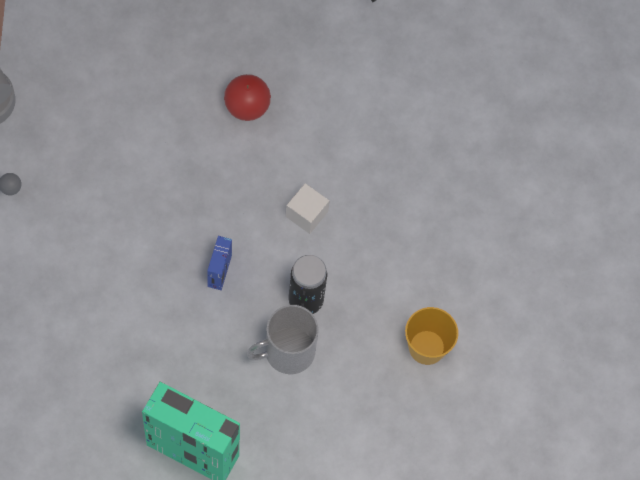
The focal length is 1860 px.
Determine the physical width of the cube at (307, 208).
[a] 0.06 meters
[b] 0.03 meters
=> a
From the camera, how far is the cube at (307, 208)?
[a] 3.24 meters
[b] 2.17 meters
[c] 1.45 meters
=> a
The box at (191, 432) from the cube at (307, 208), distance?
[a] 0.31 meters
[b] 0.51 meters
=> b
